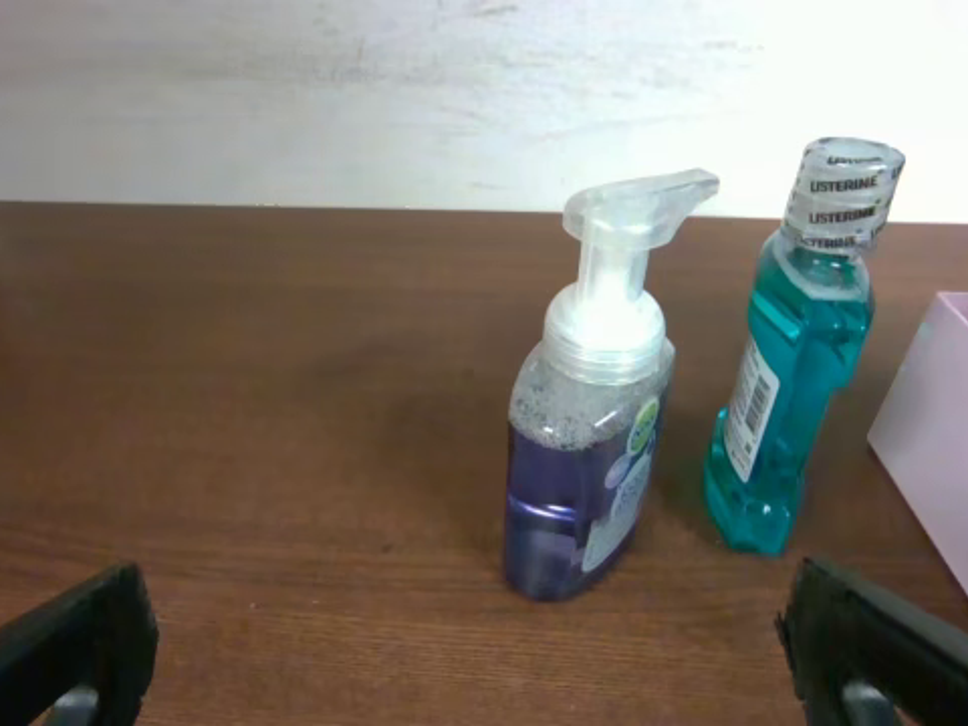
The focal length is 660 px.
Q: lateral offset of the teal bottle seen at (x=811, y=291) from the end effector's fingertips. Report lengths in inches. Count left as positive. -4.7
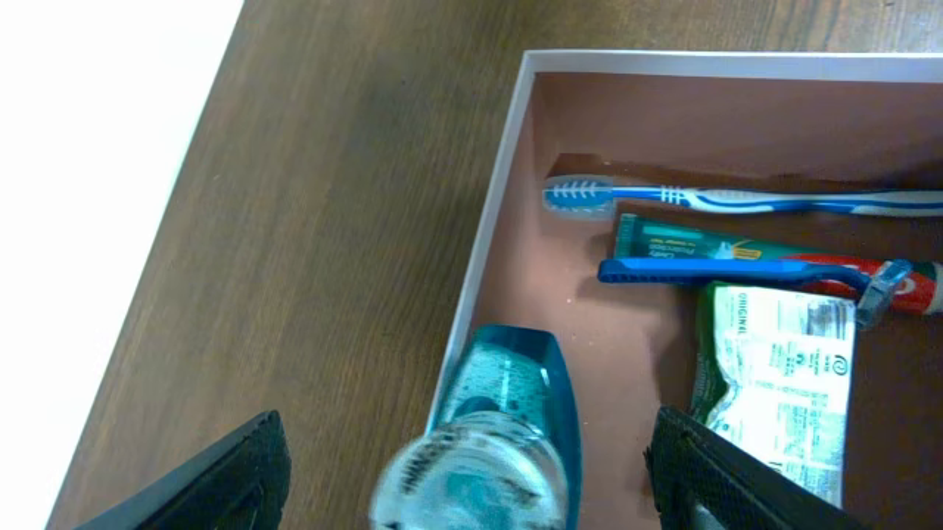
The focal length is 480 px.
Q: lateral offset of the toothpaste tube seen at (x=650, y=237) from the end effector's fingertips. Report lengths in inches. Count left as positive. -3.5
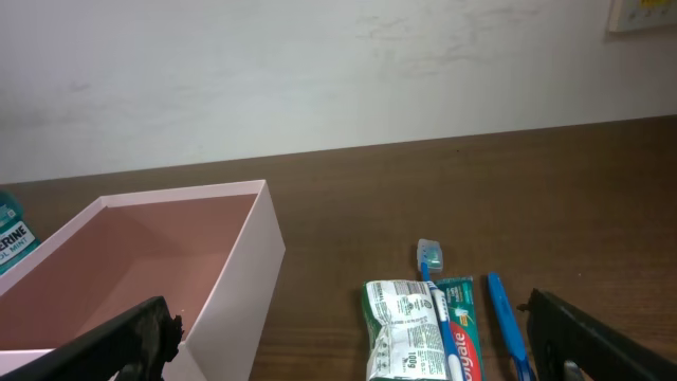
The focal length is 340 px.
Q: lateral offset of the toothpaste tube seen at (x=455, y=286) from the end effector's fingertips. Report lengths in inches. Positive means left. -4.1
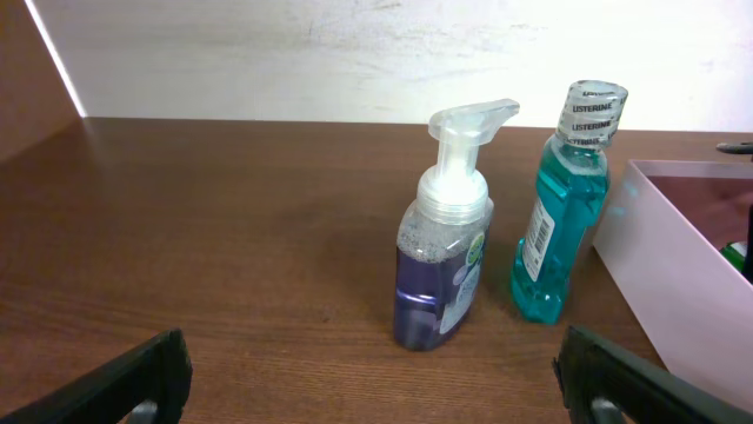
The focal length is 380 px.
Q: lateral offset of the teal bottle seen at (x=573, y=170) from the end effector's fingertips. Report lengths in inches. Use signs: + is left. -4.7
